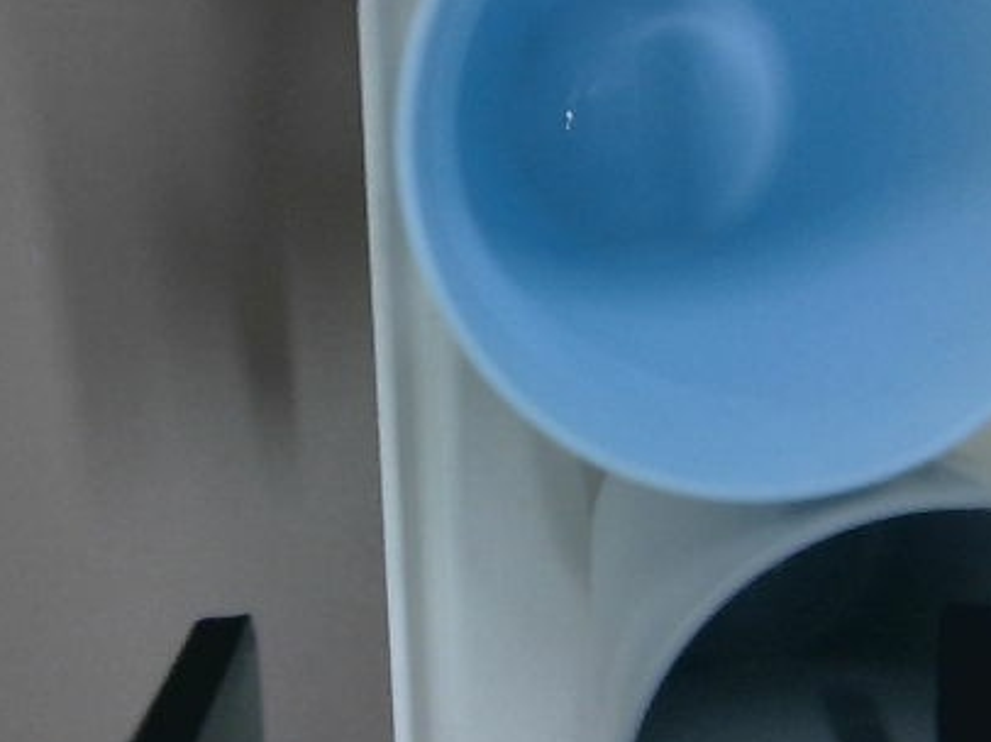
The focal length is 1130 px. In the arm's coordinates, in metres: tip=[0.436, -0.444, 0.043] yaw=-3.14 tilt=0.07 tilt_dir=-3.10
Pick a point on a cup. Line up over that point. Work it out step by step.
Cup: at (792, 621)
Going straight down, the gripper lands at: (592, 637)
Gap right in the image ≈ 0.043 m
Gap up in the image ≈ -0.021 m
Image right, in the arm's axes = (cos(yaw), sin(yaw)) = (cos(-3.14), sin(-3.14)) = (-1.000, -0.002)
Image up, in the arm's axes = (-sin(yaw), cos(yaw)) = (0.002, -1.000)
Move = gap right × image right + gap up × image up = 0.043 × (-1.000, -0.002) + (-0.021) × (0.002, -1.000) = (-0.043, 0.021) m
Target = tip + move = (0.436, -0.444) + (-0.043, 0.021) = (0.393, -0.423) m
Length of the move = √((-0.043)² + 0.021²) = 0.048 m
Already lined up (within 0.02 m)? 0.048 ≥ 0.02, so no
